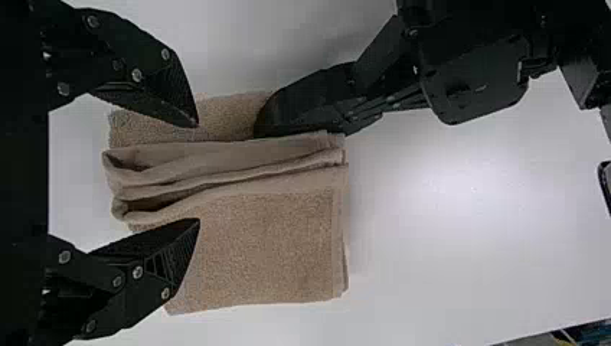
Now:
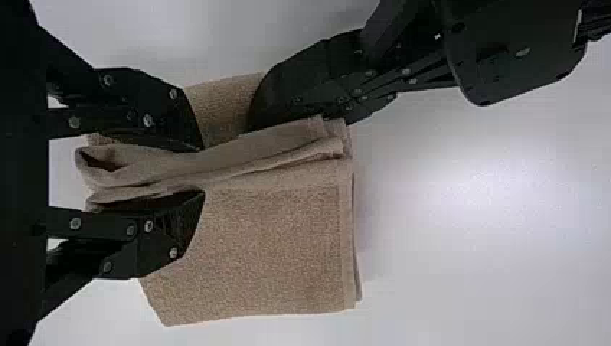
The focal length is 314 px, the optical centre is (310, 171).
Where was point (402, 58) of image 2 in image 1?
[387, 87]
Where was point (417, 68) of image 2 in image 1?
[399, 96]
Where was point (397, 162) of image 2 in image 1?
[380, 167]
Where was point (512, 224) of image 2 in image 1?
[479, 219]
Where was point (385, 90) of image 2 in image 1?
[373, 111]
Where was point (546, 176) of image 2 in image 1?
[507, 178]
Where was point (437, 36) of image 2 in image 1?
[415, 68]
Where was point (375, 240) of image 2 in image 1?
[361, 235]
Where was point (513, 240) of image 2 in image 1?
[480, 233]
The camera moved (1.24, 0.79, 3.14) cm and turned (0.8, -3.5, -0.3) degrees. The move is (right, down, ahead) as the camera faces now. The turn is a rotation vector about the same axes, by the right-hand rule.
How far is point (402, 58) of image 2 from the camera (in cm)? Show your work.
Match in image 1: (387, 87)
Lens distortion: small
With the camera's turn undone = (387, 87) rotated by (-0.8, 3.5, 0.3) degrees = (408, 91)
Shift in y = 91 - 58 = 33 px
Pixels from centre = 91 - 171 = -80 px
Depth = (focal length * move down - pixels from centre * move ahead) / shift = (314 * 0.79 - (-80) * 3.14) / 33 = (248.06 - (-251.2)) / 33 = 499.26 / 33 = 15.1 cm
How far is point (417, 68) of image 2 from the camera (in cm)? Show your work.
Match in image 1: (399, 96)
Lens distortion: small
With the camera's turn undone = (399, 96) rotated by (-0.8, 3.5, 0.3) degrees = (420, 100)
Shift in y = 100 - 68 = 32 px
Pixels from centre = 100 - 171 = -71 px
Depth = (focal length * move down - pixels from centre * move ahead) / shift = (314 * 0.79 - (-71) * 3.14) / 32 = (248.06 - (-222.94)) / 32 = 471 / 32 = 14.7 cm
